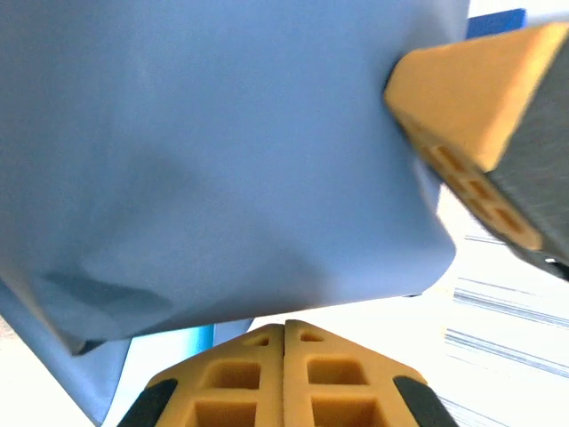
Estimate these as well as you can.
(1) What is the depth value of the spot at pixel x=504, y=284?
Solution: 58.7 cm.
(2) Tell me how far into the scene the spot at pixel x=521, y=398 sits, measured from the camera.
Solution: 54.6 cm.
(3) If I'm looking through this camera, how far away is the spot at pixel x=536, y=373?
Solution: 54.1 cm.
(4) Camera distance of the spot at pixel x=179, y=358?
Solution: 14.4 cm.
(5) Quick one: the spot at pixel x=431, y=346 or the spot at pixel x=491, y=175, which is farther out from the camera?
Solution: The spot at pixel x=431, y=346.
